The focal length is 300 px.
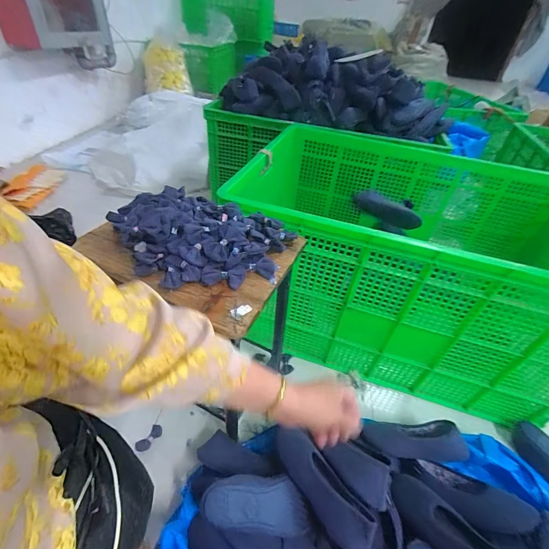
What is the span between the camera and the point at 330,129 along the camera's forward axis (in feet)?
4.064

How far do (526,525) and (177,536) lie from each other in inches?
26.84

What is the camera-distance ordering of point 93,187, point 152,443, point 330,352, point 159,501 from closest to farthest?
point 159,501, point 152,443, point 330,352, point 93,187

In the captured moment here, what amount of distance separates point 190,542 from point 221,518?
11.2cm

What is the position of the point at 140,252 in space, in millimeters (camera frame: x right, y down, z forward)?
(-230, -38, 516)

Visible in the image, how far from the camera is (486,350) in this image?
0.776 metres

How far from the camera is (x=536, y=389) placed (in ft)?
2.627

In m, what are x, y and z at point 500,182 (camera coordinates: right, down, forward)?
(0.840, -0.342, 1.124)

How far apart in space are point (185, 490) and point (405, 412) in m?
0.706

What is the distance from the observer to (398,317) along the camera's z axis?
794mm

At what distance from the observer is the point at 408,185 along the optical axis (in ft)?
4.001

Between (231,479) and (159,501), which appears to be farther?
(159,501)

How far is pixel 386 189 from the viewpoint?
1.262 m

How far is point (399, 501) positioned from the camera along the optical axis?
0.636 m

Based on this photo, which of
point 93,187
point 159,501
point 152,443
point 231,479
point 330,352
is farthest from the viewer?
point 93,187

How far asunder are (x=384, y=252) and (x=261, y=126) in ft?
2.901

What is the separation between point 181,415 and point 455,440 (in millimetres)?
712

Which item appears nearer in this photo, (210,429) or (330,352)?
(210,429)

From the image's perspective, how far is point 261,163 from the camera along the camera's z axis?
37.32 inches

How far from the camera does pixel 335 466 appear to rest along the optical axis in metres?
0.625

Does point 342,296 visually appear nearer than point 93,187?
Yes

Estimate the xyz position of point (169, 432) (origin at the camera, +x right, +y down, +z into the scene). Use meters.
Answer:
(-0.292, 0.436, 0.835)

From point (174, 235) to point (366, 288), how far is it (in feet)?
1.597
